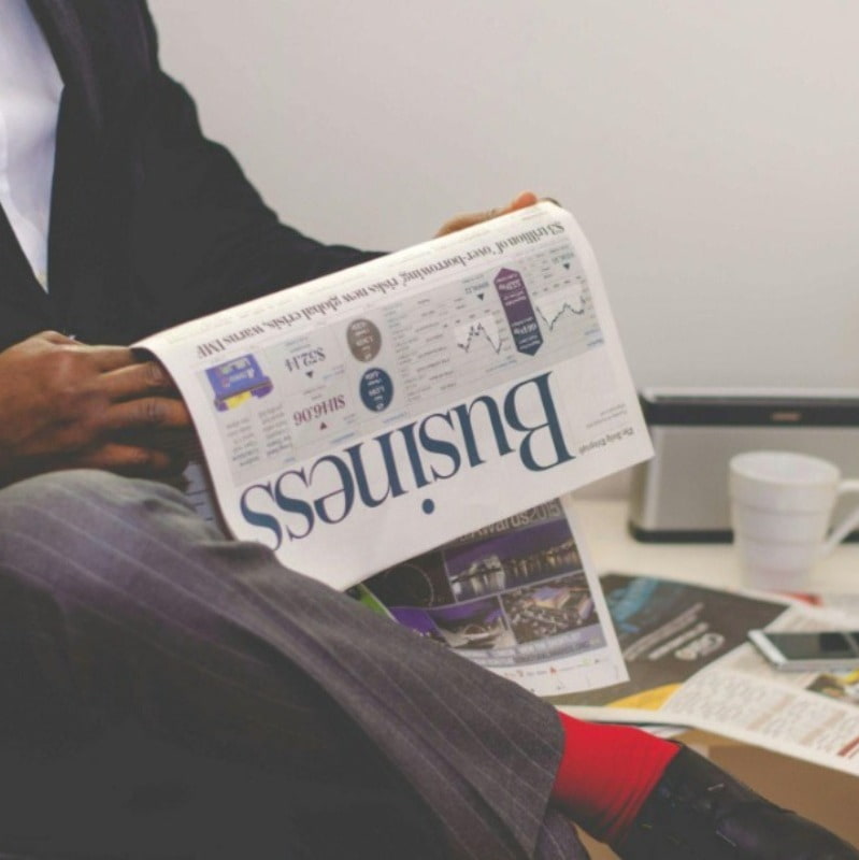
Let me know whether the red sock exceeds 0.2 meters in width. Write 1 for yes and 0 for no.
0
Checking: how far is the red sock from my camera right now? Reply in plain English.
Somewhere near 1.56 meters.
